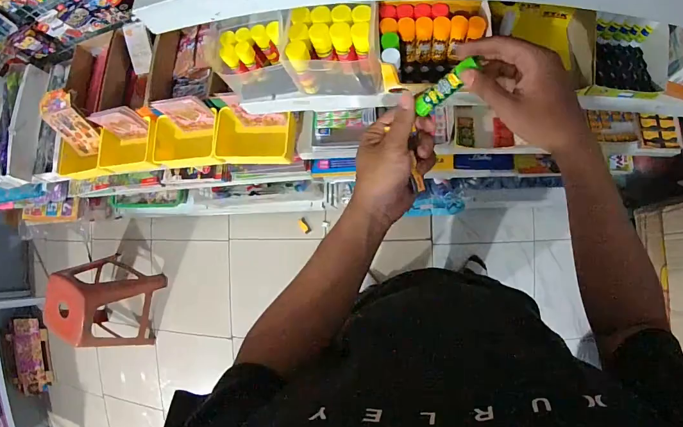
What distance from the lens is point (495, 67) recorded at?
344 mm

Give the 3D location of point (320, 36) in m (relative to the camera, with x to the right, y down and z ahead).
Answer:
(-0.026, -0.200, 0.415)

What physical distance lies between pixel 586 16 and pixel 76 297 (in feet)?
5.336

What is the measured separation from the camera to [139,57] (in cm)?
88.5

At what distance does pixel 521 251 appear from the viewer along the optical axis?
139.5 cm

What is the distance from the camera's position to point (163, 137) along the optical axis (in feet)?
2.754

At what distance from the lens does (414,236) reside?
4.756 ft

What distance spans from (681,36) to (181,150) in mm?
963

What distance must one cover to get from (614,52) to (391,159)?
393 mm

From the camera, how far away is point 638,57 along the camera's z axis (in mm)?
432

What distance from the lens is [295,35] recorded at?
41.7 centimetres

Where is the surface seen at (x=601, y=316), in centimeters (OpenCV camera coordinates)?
(26.9, 11.1, 33.9)

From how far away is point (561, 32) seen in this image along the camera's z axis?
1.484 ft

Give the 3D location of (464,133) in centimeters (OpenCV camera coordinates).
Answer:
(24.5, -16.0, 75.1)

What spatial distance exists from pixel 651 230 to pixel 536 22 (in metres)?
0.656

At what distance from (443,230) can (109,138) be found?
1.159 m

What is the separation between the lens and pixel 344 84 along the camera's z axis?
484mm
